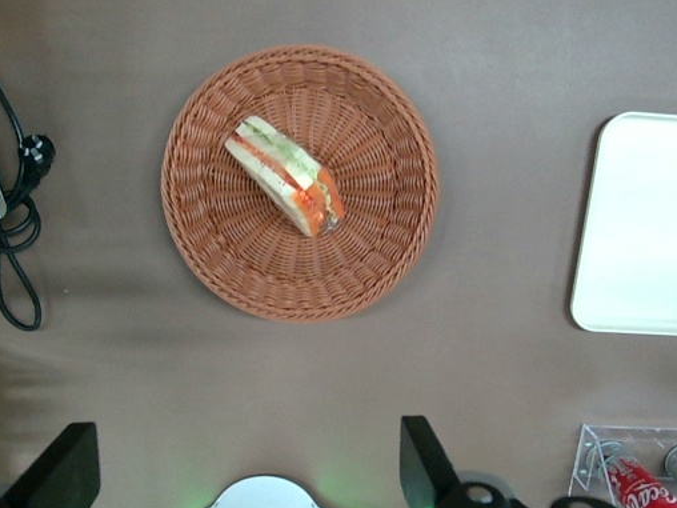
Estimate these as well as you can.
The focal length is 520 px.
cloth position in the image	Can't see any cloth
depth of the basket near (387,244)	0.592 m
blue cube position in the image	No blue cube in view
